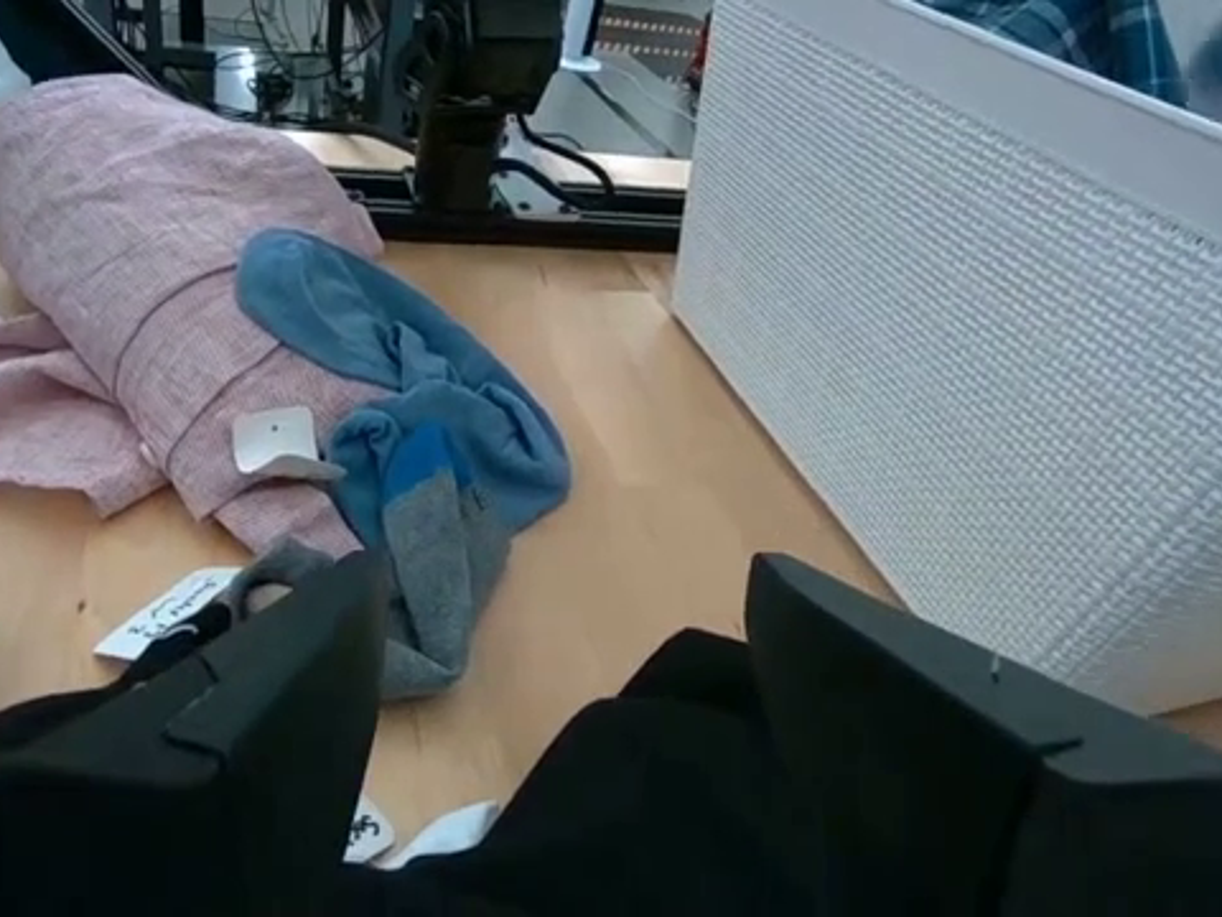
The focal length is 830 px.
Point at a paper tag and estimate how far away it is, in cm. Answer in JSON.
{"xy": [204, 584], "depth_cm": 30.9}
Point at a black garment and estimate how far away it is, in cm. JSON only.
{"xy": [658, 824], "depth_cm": 22.4}
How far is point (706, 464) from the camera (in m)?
0.428
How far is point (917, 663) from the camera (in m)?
0.074
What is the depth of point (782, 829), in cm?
23.3
